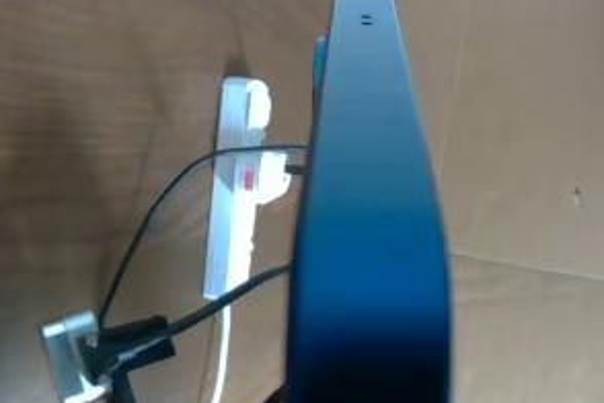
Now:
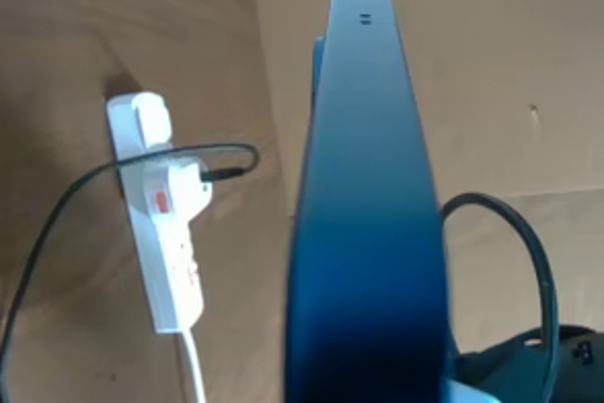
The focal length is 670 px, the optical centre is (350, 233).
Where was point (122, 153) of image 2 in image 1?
[223, 127]
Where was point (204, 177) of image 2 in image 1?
[287, 169]
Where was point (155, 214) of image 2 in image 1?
[238, 189]
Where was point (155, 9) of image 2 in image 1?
[278, 10]
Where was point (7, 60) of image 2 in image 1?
[167, 19]
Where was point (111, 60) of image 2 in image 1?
[236, 45]
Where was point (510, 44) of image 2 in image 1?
[572, 130]
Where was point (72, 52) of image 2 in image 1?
[212, 28]
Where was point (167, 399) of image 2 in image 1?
[193, 361]
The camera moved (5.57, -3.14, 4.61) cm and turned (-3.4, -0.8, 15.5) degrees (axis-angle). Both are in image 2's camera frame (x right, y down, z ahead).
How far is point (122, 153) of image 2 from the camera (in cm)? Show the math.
Match in image 1: (223, 127)
Lens distortion: small
Corrected for the turn = (223, 127) rotated by (3.4, 0.8, -15.5) degrees = (202, 124)
Shift in x = 202 - 122 = 80 px
Pixels from centre = 202 - 350 = -148 px
Depth = (focal length * move right - pixels from centre * move ahead) / shift = (670 * 5.57 - (-148) * 4.61) / 80 = (3731.9 - (-682.28)) / 80 = 4414.18 / 80 = 55.2 cm
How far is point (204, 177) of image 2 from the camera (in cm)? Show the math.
Match in image 1: (287, 169)
Lens distortion: small
Corrected for the turn = (287, 169) rotated by (3.4, 0.8, -15.5) degrees = (276, 147)
Shift in x = 276 - 204 = 72 px
Pixels from centre = 276 - 350 = -74 px
Depth = (focal length * move right - pixels from centre * move ahead) / shift = (670 * 5.57 - (-74) * 4.61) / 72 = (3731.9 - (-341.14)) / 72 = 4073.04 / 72 = 56.6 cm
